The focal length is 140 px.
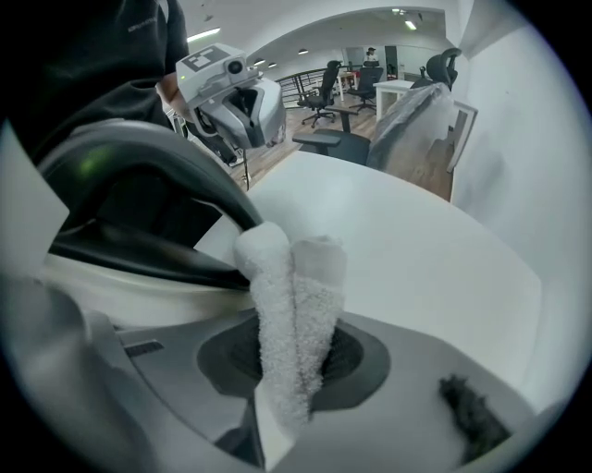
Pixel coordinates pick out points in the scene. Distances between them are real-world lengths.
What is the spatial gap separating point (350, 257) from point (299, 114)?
12.512ft

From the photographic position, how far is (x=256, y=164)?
1.874 m

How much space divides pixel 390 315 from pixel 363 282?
4.9 centimetres

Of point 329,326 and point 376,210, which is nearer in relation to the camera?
point 329,326

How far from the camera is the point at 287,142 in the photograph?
203.5 cm

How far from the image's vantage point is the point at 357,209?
0.663 feet

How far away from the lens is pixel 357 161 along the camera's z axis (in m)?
0.692

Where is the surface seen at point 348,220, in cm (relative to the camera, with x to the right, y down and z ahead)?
(7.7, -2.1, 19.7)

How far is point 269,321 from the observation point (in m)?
0.073

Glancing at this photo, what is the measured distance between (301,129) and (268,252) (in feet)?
9.344

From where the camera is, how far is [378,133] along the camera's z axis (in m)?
0.544

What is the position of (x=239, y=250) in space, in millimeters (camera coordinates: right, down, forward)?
(-39, 11, 93)

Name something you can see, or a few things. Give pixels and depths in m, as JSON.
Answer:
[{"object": "folded cloth", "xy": [290, 304], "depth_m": 0.075}]

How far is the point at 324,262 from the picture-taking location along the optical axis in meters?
0.078

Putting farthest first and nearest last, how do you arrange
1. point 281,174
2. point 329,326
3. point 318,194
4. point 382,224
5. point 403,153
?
1. point 403,153
2. point 281,174
3. point 318,194
4. point 382,224
5. point 329,326

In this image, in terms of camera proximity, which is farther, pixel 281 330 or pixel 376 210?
pixel 376 210

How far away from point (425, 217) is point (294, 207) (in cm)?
20.9

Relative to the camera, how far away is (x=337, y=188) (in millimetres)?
232
